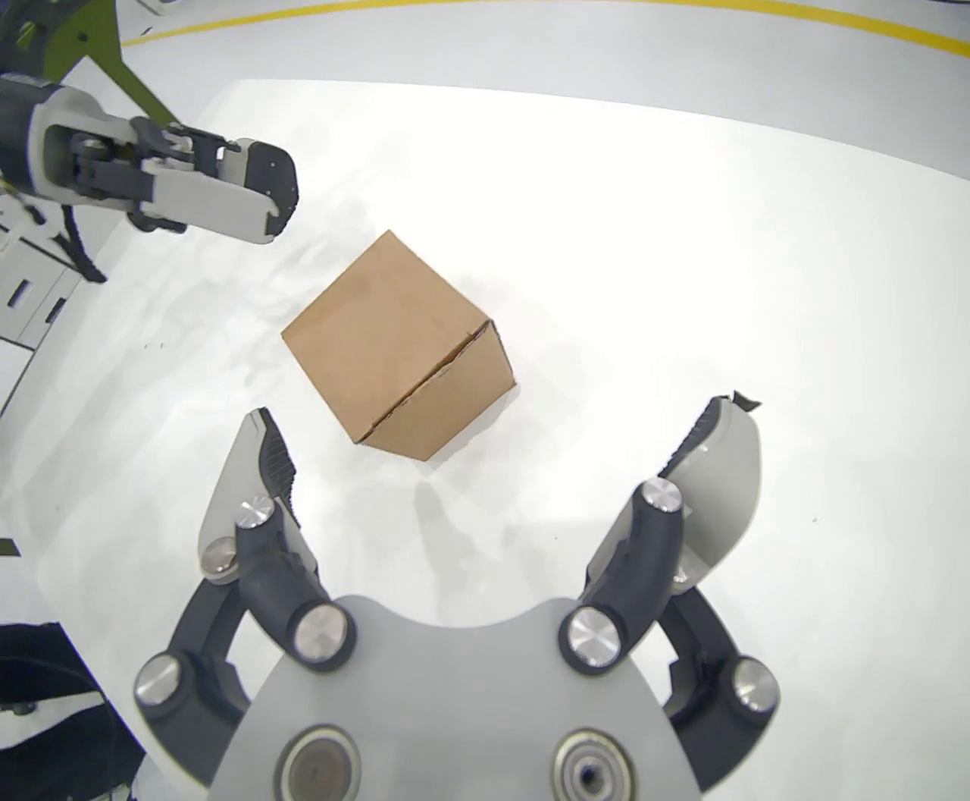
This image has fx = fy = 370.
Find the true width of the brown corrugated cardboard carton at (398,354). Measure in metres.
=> 0.109 m
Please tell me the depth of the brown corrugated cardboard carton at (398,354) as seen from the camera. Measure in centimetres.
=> 17.2 cm
